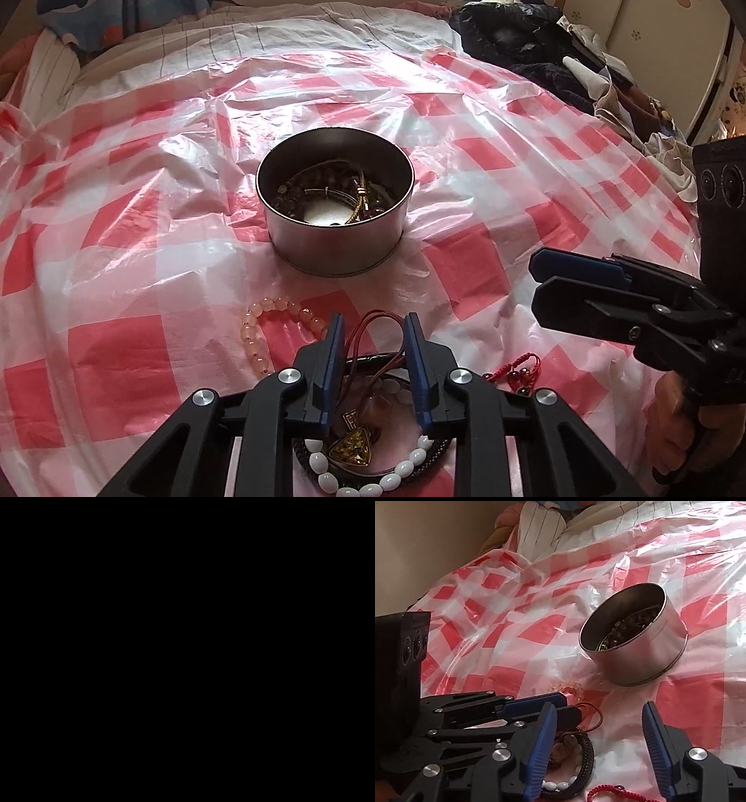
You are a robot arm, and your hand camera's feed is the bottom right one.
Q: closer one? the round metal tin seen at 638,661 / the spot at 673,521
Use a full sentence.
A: Between the spot at 673,521 and the round metal tin seen at 638,661, the nearer to the camera turns out to be the round metal tin seen at 638,661.
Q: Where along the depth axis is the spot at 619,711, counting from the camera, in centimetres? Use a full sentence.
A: The camera is separated from the spot at 619,711 by 19.4 centimetres.
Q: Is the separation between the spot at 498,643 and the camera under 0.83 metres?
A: yes
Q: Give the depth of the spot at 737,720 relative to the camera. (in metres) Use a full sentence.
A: The spot at 737,720 appears at a camera distance of 0.121 metres.
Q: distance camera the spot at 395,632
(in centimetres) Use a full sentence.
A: Looking through the camera, the spot at 395,632 is about 10.7 centimetres away.
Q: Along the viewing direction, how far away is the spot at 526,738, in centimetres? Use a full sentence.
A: From the viewpoint of this photo, the spot at 526,738 is 9.4 centimetres away.
